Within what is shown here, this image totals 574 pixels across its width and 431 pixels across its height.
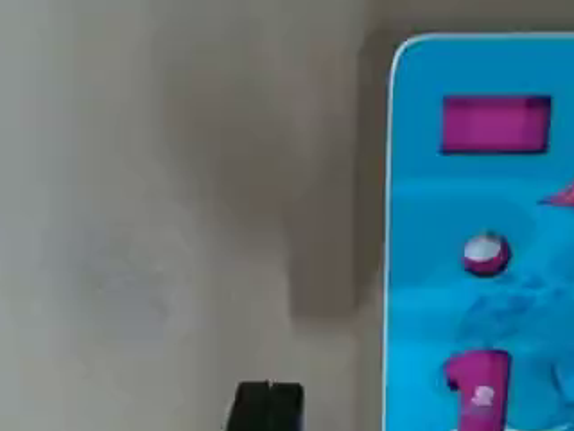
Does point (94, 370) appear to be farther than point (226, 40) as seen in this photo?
Yes

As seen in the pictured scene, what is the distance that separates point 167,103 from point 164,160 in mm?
15

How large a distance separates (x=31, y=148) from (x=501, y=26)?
0.387 feet

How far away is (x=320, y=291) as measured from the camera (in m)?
0.184

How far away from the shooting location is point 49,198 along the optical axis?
0.591 ft

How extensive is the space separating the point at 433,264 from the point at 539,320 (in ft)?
0.104

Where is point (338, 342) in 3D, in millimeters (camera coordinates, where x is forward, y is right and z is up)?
(189, 14, -34)

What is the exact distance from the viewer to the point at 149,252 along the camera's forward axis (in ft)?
0.602

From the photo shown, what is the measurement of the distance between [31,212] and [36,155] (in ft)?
0.052

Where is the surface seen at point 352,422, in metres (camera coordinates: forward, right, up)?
(0.198, 0.019, -0.058)

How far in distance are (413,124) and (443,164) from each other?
1.2 cm

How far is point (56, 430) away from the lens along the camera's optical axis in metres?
0.205

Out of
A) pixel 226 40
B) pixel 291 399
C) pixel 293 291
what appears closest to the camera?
pixel 291 399

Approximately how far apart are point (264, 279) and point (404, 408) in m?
0.052

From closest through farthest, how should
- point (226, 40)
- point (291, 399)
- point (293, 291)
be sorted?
point (291, 399) → point (226, 40) → point (293, 291)

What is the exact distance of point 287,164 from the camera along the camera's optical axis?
0.173 metres

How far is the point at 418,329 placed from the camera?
18.0cm

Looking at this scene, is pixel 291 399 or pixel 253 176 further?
pixel 253 176

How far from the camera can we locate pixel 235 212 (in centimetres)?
17.8

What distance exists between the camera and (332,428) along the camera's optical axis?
19.9cm

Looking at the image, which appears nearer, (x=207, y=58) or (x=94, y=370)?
(x=207, y=58)

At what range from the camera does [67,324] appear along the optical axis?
0.633ft

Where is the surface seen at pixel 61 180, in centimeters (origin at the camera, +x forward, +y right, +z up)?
(17.8, -5.7, 0.9)
